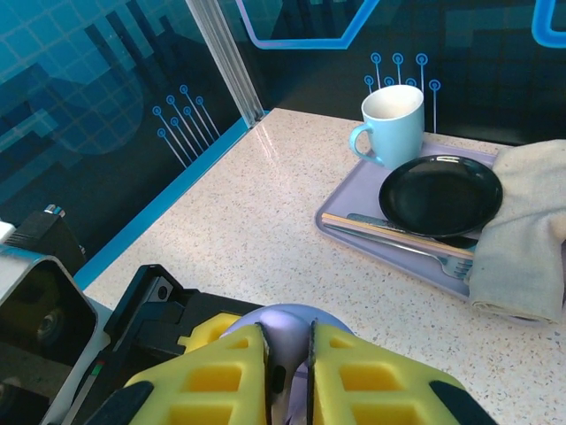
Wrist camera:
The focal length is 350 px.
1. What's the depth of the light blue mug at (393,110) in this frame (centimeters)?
50.8 centimeters.
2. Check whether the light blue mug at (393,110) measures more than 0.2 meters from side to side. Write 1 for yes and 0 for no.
0
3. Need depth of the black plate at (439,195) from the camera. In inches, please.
18.2 inches.
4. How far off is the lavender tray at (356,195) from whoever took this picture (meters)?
0.523 meters.
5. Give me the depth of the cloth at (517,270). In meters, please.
0.338 meters.
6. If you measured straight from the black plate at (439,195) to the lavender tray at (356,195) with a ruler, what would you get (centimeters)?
11.5 centimeters.
